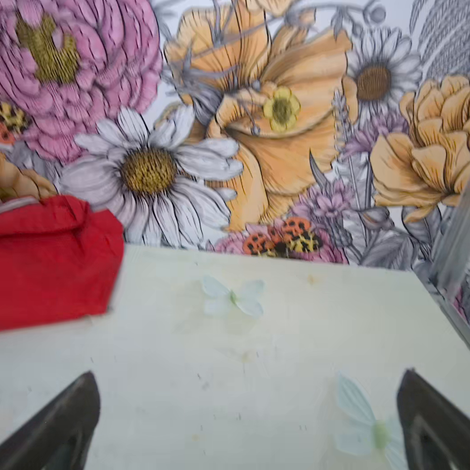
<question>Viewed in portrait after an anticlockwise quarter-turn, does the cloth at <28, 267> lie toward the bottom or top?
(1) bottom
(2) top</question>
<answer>(1)</answer>
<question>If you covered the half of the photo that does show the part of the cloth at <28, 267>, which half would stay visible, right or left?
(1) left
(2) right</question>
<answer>(2)</answer>
